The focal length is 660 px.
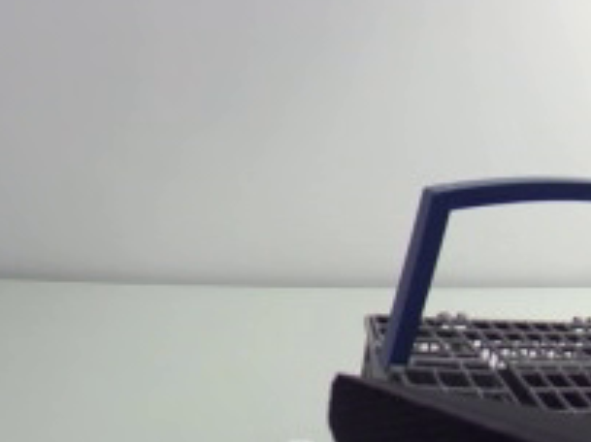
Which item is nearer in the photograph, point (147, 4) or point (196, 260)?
point (147, 4)

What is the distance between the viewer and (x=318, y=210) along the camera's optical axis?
2.747ft

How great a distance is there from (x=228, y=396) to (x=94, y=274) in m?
0.333

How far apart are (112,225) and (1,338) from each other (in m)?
0.236

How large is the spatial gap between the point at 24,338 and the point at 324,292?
0.379m

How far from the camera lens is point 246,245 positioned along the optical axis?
82.3 centimetres

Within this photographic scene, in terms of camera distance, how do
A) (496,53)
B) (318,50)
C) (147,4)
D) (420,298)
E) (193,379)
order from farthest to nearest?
(496,53), (318,50), (147,4), (193,379), (420,298)

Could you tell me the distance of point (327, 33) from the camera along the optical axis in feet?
2.578

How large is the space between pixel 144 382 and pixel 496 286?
58.0cm

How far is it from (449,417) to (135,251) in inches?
29.14

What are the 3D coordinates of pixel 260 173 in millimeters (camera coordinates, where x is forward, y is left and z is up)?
(806, 42, 58)

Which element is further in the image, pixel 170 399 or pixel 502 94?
pixel 502 94

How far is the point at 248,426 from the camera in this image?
0.478 metres

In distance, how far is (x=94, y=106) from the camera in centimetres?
73.5

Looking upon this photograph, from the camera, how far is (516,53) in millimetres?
861

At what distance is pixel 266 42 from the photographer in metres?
0.769

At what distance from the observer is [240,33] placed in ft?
2.490

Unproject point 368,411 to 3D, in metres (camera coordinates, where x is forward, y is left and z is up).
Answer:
(0.102, -0.012, -0.030)

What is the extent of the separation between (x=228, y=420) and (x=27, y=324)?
0.255m

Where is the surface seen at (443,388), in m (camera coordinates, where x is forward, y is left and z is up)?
(0.288, -0.070, -0.074)

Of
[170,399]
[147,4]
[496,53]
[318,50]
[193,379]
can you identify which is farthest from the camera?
[496,53]

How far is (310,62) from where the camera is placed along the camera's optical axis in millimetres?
789

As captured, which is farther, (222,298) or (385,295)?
(385,295)
